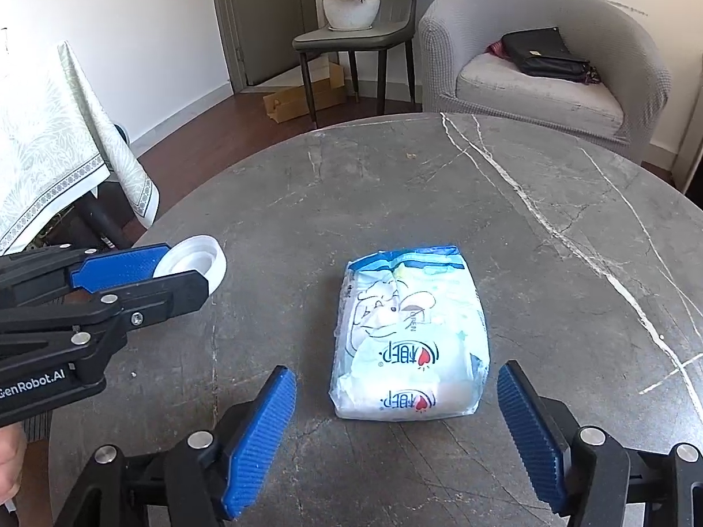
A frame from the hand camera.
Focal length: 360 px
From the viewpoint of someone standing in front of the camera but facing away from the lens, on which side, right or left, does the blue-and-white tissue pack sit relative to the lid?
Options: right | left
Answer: right
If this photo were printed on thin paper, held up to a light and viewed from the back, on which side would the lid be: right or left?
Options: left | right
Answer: right
